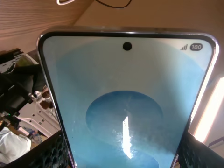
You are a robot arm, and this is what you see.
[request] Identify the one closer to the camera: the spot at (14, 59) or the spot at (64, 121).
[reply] the spot at (64, 121)
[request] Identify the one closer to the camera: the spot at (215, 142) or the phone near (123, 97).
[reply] the phone near (123, 97)
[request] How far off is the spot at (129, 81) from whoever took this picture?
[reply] about 69 millimeters
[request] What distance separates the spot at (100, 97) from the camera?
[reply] about 74 millimeters
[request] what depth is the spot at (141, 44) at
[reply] about 60 millimeters
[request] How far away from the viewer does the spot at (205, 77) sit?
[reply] about 64 millimeters
